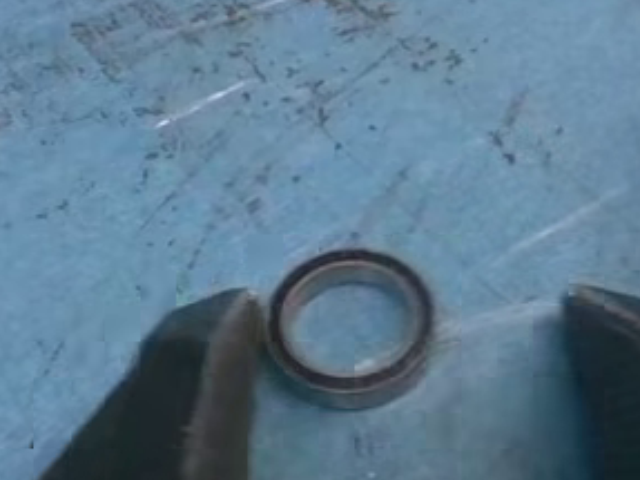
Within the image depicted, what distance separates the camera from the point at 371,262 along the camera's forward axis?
11.2cm

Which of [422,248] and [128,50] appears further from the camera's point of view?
[128,50]

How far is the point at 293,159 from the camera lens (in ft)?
0.417

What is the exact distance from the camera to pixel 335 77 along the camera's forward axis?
0.137 m

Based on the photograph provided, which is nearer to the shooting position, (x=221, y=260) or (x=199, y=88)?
(x=221, y=260)

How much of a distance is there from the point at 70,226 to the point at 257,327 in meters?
0.033

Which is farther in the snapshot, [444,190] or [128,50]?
[128,50]

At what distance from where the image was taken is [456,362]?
0.104 meters

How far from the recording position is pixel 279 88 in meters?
0.136

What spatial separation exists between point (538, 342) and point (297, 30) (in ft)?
0.224

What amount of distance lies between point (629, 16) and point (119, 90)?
3.21 inches

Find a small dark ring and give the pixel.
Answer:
(353,327)

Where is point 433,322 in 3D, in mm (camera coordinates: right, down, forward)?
(14, 10, 105)

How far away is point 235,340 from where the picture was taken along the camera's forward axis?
100mm

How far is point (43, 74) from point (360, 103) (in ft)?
0.170

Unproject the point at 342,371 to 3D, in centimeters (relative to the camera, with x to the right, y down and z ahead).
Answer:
(0.3, 1.6, 10.4)

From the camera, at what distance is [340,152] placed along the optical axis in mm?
127

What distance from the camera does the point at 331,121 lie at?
0.131 metres
